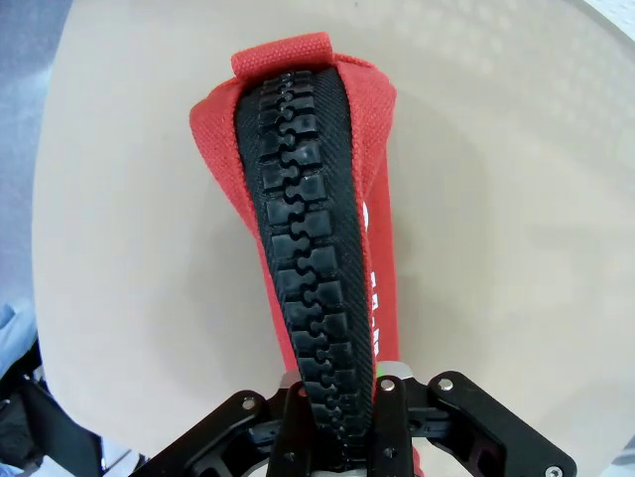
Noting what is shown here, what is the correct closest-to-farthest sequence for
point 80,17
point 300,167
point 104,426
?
point 300,167 < point 80,17 < point 104,426

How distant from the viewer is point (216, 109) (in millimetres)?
94

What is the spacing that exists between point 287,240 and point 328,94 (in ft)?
0.119

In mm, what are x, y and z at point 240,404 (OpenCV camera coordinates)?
(-25, 50, 103)

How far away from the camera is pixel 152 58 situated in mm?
157

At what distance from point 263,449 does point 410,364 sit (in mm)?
133

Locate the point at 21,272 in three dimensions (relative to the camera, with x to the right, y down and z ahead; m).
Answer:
(-1.339, 0.125, 1.210)

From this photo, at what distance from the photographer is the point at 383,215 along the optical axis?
0.172 metres

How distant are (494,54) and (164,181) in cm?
18.8

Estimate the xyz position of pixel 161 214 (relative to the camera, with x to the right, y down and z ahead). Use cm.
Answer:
(-8.7, -1.7, 18.4)

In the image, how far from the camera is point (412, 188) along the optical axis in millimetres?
178

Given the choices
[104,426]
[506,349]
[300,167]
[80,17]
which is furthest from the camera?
[104,426]

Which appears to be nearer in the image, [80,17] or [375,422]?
[375,422]

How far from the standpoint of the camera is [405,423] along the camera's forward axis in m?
0.086

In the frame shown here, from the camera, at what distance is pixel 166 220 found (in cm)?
18.5

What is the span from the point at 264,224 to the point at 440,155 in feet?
0.420

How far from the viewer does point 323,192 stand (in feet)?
0.233

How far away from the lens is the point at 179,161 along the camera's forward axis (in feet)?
0.573

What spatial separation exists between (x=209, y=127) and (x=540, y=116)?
17.1cm

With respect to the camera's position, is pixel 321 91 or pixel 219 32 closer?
pixel 321 91

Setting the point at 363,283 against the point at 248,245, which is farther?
the point at 248,245

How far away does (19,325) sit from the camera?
39.68 inches

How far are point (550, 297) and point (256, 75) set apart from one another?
0.694ft
